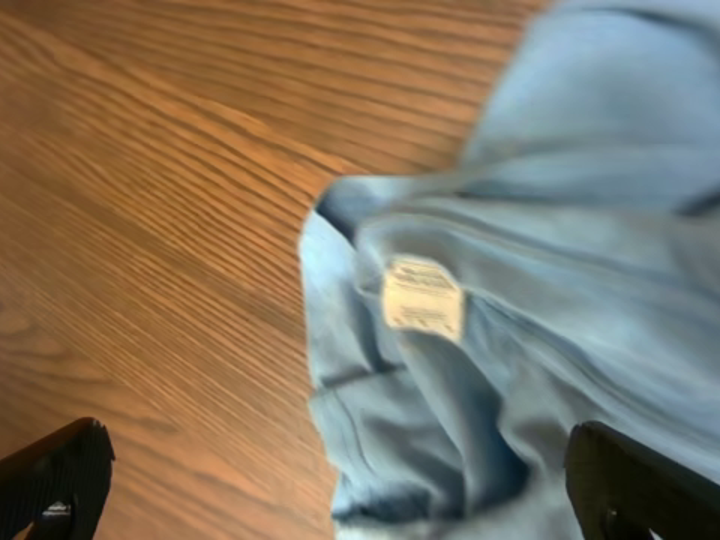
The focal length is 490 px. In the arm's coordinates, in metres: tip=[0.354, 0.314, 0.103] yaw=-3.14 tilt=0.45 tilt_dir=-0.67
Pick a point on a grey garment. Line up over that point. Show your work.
Grey garment: at (617, 224)
Spot straight below the gripper: (422, 333)
Gap right in the picture ≈ 0.057 m
Gap up in the picture ≈ 0.041 m
Picture right, in the arm's axes = (cos(yaw), sin(yaw)) = (cos(-3.14), sin(-3.14)) = (-1.000, -0.002)
Picture up, in the arm's axes = (-sin(yaw), cos(yaw)) = (0.002, -1.000)
Move = gap right · picture right + gap up · picture up = 0.057 · (-1.000, -0.002) + 0.041 · (0.002, -1.000) = (-0.057, -0.041) m
Target = tip + move = (0.354, 0.314) + (-0.057, -0.041) = (0.297, 0.273) m
Length of the move = √((-0.057)² + (-0.041)²) = 0.070 m
Lined up before moving (within 0.02 m)? 0.070 ≥ 0.02, so no
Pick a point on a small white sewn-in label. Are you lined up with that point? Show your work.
Small white sewn-in label: at (423, 297)
Spot straight below the gripper: (422, 333)
Gap right in the picture ≈ 0.001 m
Gap up in the picture ≈ 0.014 m
Picture right, in the arm's axes = (cos(yaw), sin(yaw)) = (cos(-3.14), sin(-3.14)) = (-1.000, -0.002)
Picture up, in the arm's axes = (-sin(yaw), cos(yaw)) = (0.002, -1.000)
Move = gap right · picture right + gap up · picture up = 0.001 · (-1.000, -0.002) + 0.014 · (0.002, -1.000) = (-0.001, -0.014) m
Target = tip + move = (0.354, 0.314) + (-0.001, -0.014) = (0.353, 0.300) m
Length of the move = √((-0.001)² + (-0.014)²) = 0.014 m
Lined up (within 0.02 m)? 0.014 < 0.02, so yes
